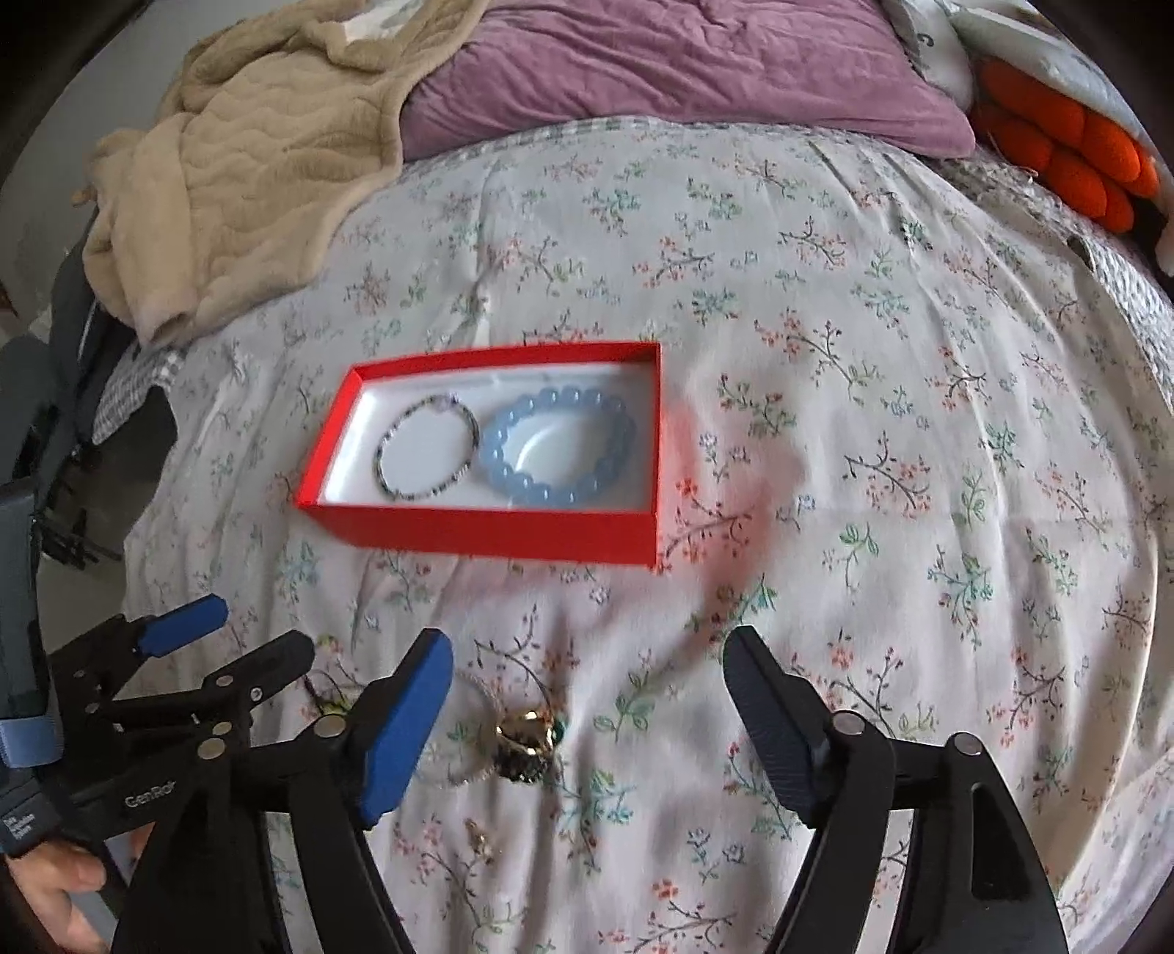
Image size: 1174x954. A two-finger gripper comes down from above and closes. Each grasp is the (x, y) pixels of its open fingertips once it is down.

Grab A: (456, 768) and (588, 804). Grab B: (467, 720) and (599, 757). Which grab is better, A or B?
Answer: B

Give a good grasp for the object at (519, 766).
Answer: [[482, 732], [580, 757]]

